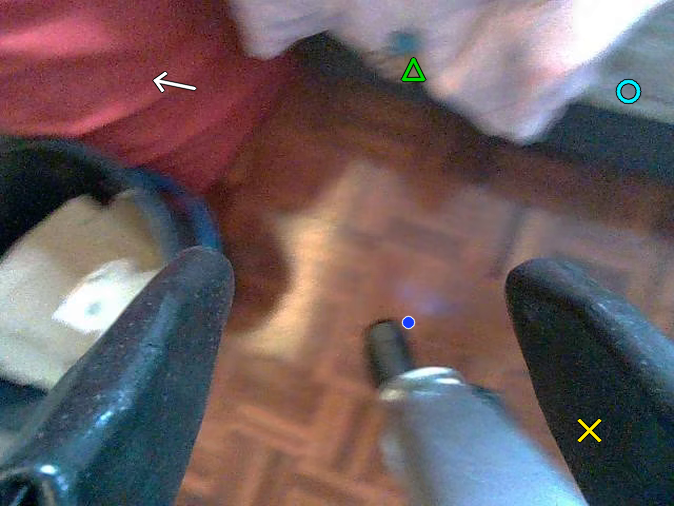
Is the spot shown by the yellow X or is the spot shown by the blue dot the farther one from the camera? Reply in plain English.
I think the spot shown by the blue dot.
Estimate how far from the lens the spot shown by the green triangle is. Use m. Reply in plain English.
0.438 meters, roughly.
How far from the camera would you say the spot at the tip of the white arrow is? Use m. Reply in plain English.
Somewhere near 0.445 meters.
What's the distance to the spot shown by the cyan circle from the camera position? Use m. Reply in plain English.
I'd say 0.420 meters.
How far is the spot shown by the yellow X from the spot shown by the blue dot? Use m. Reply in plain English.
Estimated: 0.585 meters.
